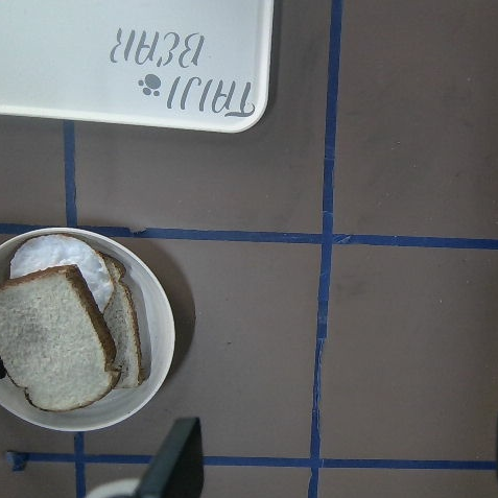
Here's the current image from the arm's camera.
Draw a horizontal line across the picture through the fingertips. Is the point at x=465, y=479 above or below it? below
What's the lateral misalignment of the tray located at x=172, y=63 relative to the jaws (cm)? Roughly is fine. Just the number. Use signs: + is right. -14
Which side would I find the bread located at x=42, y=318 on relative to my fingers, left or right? left
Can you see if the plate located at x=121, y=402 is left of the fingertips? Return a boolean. true
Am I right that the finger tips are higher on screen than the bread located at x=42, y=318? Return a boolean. false
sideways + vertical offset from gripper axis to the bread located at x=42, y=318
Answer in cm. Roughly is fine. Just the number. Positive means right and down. -25, 3
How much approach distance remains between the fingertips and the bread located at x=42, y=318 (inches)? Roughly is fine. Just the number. 11
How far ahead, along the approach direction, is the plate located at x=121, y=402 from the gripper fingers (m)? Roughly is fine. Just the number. 0.31
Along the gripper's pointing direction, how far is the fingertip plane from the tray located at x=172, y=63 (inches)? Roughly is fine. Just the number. 12
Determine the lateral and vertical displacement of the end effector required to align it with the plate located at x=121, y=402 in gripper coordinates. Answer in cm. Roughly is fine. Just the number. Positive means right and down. -20, 13
